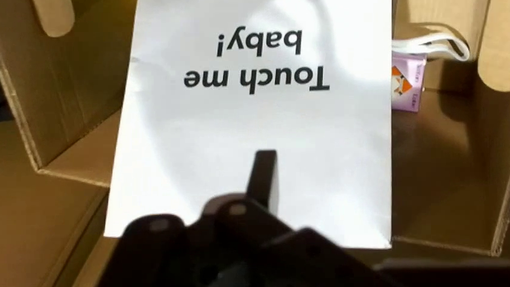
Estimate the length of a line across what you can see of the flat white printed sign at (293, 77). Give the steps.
True size: about 23.2 cm
Opposite edges: (127, 77), (390, 77)
Size in the image = 390 - 127 = 263 px
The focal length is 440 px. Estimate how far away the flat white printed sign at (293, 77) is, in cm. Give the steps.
Depth = focal length * true size / size in the image = 440 * 23.2 / 263 = 38.8 cm
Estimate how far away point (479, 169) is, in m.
0.411
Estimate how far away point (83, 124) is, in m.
0.435
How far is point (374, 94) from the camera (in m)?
0.352
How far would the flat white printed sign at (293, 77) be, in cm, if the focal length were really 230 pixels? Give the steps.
Depth = focal length * true size / size in the image = 230 * 23.2 / 263 = 20.3 cm
